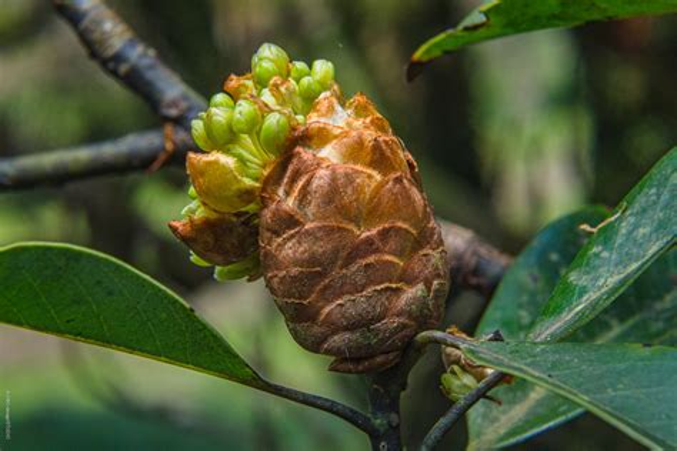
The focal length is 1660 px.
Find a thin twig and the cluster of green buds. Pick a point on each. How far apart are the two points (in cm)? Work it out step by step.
Thin twig: at (324, 406), depth ≈ 17.3 cm
Cluster of green buds: at (249, 137), depth ≈ 17.7 cm
Difference in the image plane ≈ 2.9 cm
Depth difference = 17.7 − 17.3 = 0.4 cm
Straight-line distance = √(difference in the image plane² + depth difference²) = √(2.9² + 0.4²) = 2.9 cm
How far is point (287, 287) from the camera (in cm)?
17.2
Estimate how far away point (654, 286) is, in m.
0.228
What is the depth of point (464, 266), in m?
0.255
